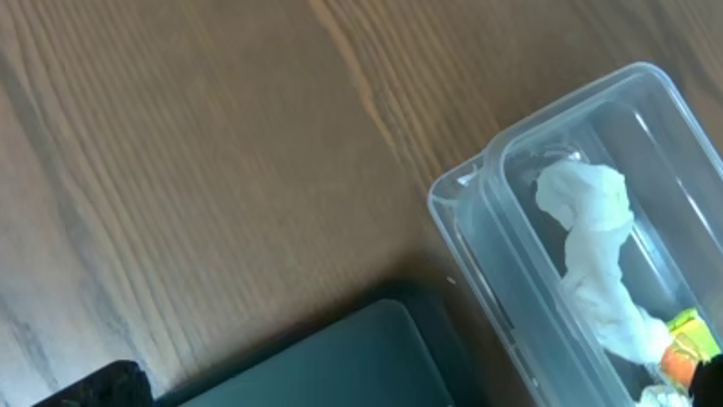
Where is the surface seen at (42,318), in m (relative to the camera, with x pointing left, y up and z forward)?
(0.174, -0.063, 0.344)

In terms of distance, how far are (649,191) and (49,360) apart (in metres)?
0.40

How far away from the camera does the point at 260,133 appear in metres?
0.39

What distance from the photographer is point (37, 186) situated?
14.12 inches

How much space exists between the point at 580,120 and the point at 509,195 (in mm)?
89

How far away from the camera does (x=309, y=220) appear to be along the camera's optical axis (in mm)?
381

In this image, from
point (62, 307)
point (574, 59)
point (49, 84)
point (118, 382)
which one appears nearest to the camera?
point (118, 382)

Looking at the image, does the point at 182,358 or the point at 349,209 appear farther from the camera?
the point at 349,209

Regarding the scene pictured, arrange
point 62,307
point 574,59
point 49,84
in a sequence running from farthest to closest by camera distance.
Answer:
1. point 574,59
2. point 49,84
3. point 62,307

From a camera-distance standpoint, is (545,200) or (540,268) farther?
(545,200)

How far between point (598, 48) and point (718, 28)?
128mm

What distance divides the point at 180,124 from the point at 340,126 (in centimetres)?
10.1

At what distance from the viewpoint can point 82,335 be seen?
345 millimetres

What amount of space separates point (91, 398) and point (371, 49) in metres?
0.36

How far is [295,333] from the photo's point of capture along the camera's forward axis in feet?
1.19

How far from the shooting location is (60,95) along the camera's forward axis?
0.37m

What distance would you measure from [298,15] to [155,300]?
0.21 metres

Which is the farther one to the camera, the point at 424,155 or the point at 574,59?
the point at 574,59

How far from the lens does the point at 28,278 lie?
347mm

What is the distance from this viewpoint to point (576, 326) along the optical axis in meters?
0.35

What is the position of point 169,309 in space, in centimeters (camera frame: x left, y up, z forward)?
(11.0, -6.1, 35.5)

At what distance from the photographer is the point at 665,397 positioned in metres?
0.36

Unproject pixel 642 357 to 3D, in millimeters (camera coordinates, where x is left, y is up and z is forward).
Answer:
(-185, -101, 375)
